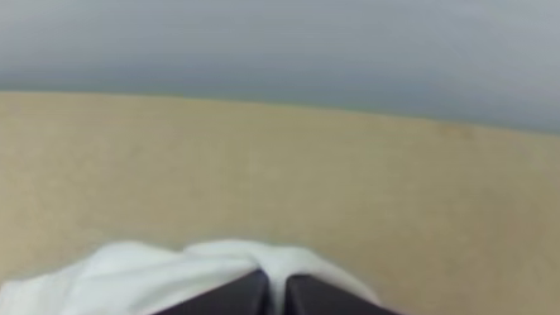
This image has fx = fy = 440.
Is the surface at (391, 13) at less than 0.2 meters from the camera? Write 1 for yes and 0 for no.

0

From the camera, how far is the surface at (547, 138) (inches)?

The surface at (547, 138) has a depth from the camera of 16.3 inches.

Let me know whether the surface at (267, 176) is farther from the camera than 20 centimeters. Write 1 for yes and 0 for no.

1

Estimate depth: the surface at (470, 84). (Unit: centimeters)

The surface at (470, 84) sits 44.7 centimeters from the camera.

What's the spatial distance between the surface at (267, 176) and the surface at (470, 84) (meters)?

A string stretched from the surface at (267, 176) to the surface at (470, 84) would measure 0.264 meters.

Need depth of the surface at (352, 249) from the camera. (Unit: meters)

Relative to the camera, the surface at (352, 249) sits at a depth of 0.304 meters.

